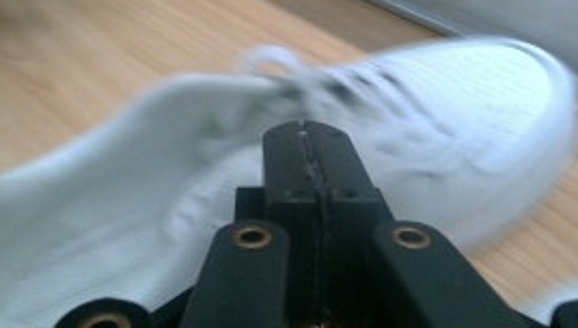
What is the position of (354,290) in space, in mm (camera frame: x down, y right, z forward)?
(21, 11, 81)

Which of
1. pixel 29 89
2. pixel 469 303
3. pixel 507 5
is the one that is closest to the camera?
pixel 469 303

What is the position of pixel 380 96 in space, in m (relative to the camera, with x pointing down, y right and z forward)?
(-0.026, 0.034, 0.178)

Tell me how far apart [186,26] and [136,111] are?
0.187 meters

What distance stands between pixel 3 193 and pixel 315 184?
0.128 m

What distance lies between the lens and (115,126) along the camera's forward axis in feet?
0.540

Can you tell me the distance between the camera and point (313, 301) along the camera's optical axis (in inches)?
3.18

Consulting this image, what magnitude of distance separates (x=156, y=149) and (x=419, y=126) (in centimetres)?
10.0

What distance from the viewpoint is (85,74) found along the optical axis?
30.2 centimetres

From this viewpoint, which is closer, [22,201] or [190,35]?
[22,201]

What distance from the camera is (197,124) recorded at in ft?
0.580

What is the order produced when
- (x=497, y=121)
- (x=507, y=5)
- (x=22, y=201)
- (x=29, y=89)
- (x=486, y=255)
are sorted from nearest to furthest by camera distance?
(x=22, y=201) → (x=497, y=121) → (x=486, y=255) → (x=29, y=89) → (x=507, y=5)

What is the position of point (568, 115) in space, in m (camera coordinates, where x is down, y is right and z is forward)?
(-0.021, 0.118, 0.205)

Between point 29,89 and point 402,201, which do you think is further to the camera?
point 29,89

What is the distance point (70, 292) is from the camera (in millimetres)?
186

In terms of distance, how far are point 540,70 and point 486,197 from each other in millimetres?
69

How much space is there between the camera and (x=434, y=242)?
2.85 inches

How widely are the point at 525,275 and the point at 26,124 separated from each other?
0.927ft

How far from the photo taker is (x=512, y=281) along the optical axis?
21.7cm

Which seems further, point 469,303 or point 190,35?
point 190,35

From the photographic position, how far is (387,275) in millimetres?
68

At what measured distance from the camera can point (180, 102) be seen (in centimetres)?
16.2
